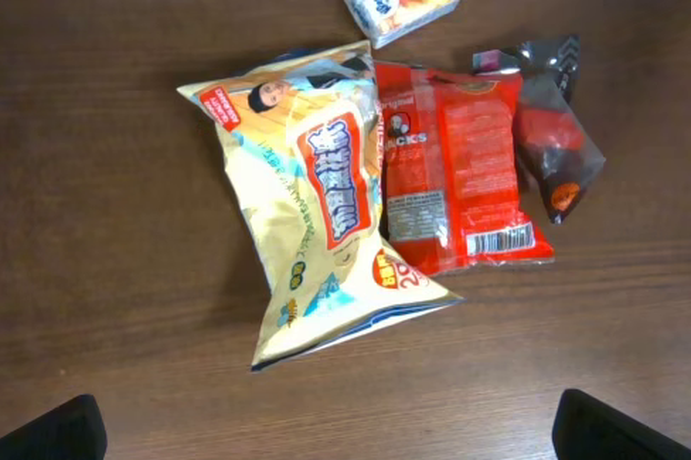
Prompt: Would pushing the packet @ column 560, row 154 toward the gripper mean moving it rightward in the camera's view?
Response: no

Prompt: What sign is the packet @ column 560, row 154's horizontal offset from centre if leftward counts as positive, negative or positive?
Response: negative

